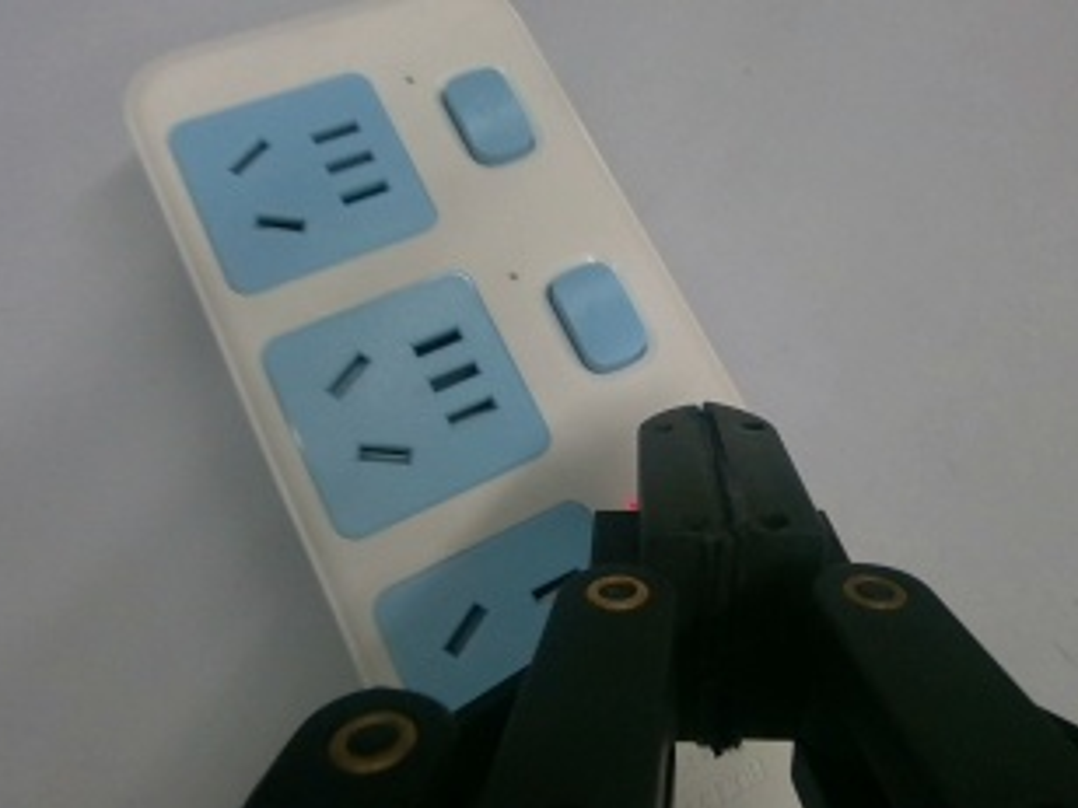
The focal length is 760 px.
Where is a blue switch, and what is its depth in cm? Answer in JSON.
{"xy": [484, 106], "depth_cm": 13.2}
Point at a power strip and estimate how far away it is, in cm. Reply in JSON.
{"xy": [456, 327], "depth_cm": 12.1}
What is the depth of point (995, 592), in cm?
15.3
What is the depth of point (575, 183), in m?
0.133
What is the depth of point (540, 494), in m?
0.115
